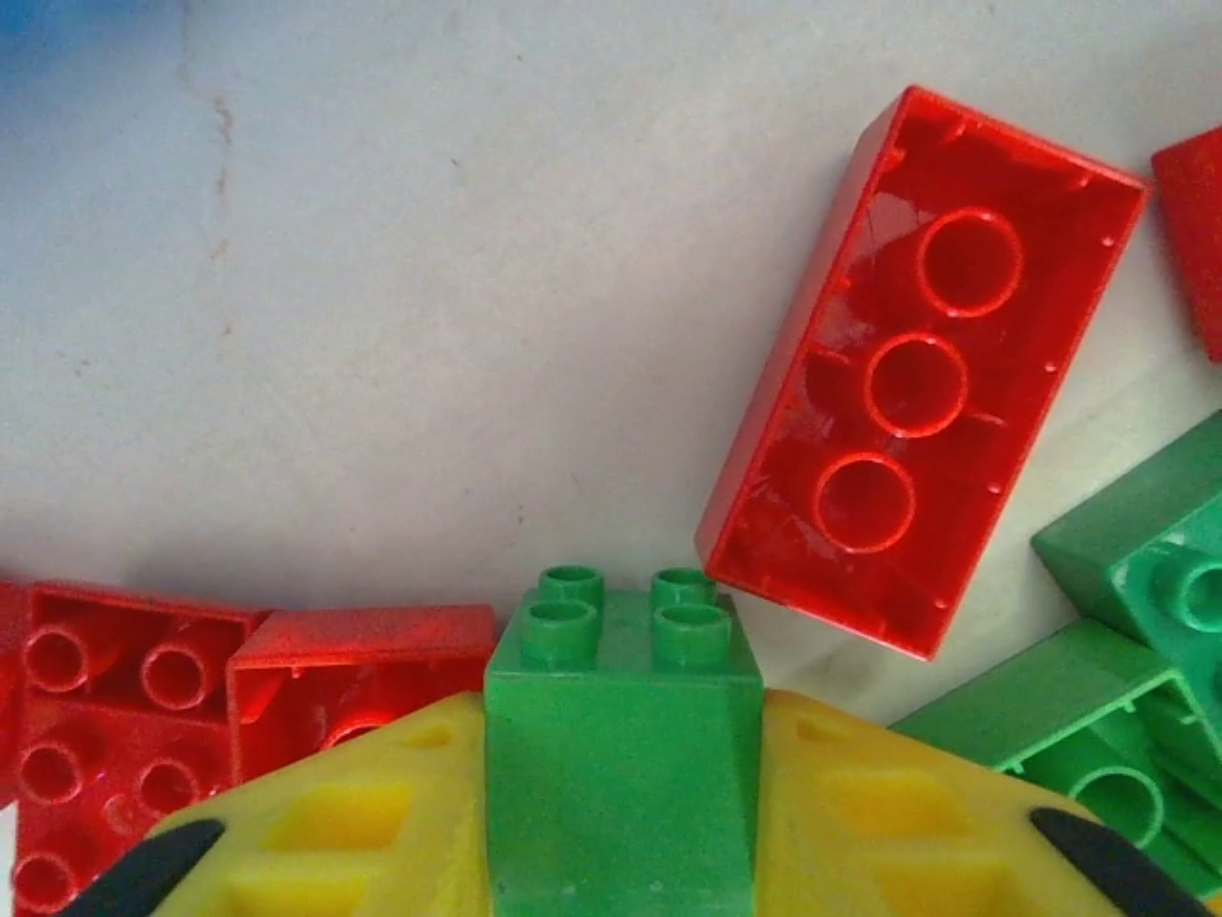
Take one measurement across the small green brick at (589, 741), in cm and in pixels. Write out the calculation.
Real size ≈ 3.1 cm
Edges: (485, 741), (760, 741)
Apparent size = 760 - 485 = 275 px
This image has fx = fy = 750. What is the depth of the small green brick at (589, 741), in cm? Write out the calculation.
Depth = focal length × real size / apparent size = 750 × 3.1 / 275 = 8.5 cm
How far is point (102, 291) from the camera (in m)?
0.114
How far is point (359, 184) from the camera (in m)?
0.111
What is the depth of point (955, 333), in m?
0.095
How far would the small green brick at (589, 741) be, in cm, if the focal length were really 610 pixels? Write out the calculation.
Depth = focal length × real size / apparent size = 610 × 3.1 / 275 = 6.9 cm
